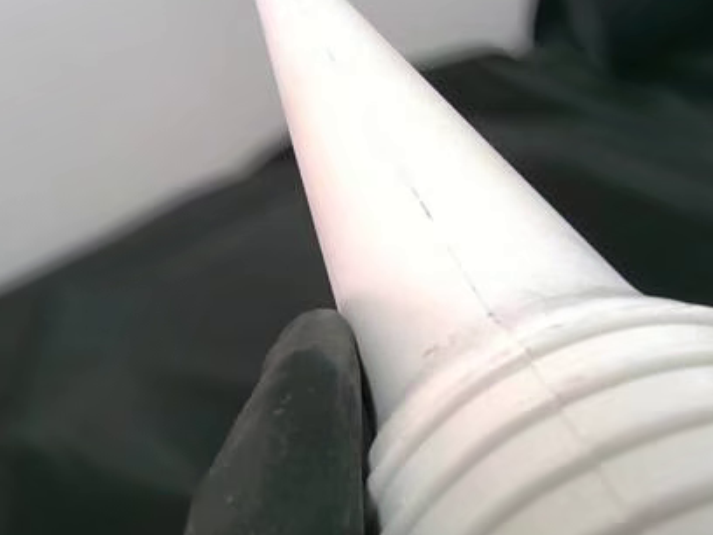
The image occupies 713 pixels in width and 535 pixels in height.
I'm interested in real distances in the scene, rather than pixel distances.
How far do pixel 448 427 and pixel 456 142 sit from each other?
1.84 inches

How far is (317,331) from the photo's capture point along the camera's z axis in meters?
0.079

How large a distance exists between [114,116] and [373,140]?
38.0 cm

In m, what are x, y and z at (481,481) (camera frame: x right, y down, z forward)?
(0.012, 0.020, 0.068)

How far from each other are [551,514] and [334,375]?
2.4 cm

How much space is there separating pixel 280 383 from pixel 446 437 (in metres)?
0.017

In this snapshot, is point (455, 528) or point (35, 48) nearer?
point (455, 528)

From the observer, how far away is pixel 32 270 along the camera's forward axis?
0.454 meters

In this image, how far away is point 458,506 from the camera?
0.222 feet

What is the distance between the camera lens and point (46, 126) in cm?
43.5

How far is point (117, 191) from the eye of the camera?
45.2cm

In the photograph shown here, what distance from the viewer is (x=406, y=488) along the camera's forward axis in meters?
0.069

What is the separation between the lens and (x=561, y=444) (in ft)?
0.219

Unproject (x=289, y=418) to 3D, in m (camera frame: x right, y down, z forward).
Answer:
(-0.006, 0.014, 0.066)

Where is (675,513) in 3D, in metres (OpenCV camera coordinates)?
(0.028, 0.021, 0.063)

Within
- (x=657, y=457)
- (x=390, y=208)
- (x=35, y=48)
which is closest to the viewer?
(x=657, y=457)

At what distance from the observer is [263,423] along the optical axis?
67 millimetres

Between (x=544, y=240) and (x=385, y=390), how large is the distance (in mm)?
25

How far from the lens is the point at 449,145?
100 mm

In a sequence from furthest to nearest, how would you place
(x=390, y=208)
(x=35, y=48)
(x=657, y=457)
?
(x=35, y=48) → (x=390, y=208) → (x=657, y=457)

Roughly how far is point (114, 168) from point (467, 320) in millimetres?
417

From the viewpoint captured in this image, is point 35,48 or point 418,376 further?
point 35,48

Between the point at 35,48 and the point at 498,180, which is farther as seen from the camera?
the point at 35,48
